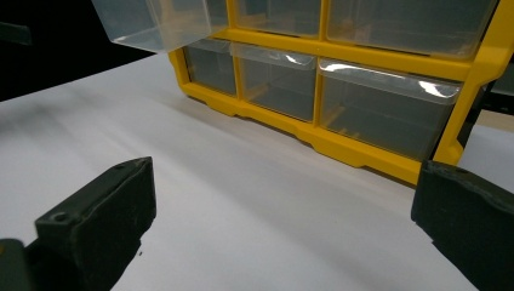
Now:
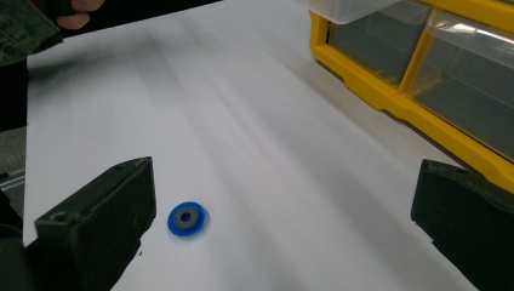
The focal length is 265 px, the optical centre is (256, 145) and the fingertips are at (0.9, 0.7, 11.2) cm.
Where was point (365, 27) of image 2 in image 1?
[217, 66]
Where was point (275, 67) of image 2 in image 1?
[155, 106]
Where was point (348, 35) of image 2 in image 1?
[206, 74]
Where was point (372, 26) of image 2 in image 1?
[222, 65]
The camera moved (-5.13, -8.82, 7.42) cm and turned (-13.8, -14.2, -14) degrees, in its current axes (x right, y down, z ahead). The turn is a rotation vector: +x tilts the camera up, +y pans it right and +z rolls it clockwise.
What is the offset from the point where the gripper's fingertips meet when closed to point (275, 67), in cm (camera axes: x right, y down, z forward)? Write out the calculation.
In image 1: (155, 106)
Lens distortion: small
Without the rotation = (155, 106) rotated by (13.8, 14.2, 14) degrees = (240, 25)
Parallax in y = 25 - 67 = -42 px
Pixels from centre = 25 - 145 = -120 px
Depth = (focal length * move down - pixels from centre * move ahead) / parallax = (265 * (-8.82) - (-120) * 7.42) / (-42) = (-2337.3 - (-890.4)) / (-42) = -1446.9 / (-42) = 34.5 cm
Right of the camera = (x - centre x) * depth / focal length = (275 - 256) * 34.5 / 265 = 2.5 cm
Down from the camera = (y - centre y) * depth / focal length = (67 - 145) * 34.5 / 265 = -10.2 cm
Offset = (right, down, depth) - fingertips = (2.5, -10.2, 34.5) - (0.9, 0.7, 11.2) = (1.6, -10.9, 23.3) cm
Between the fingers? no
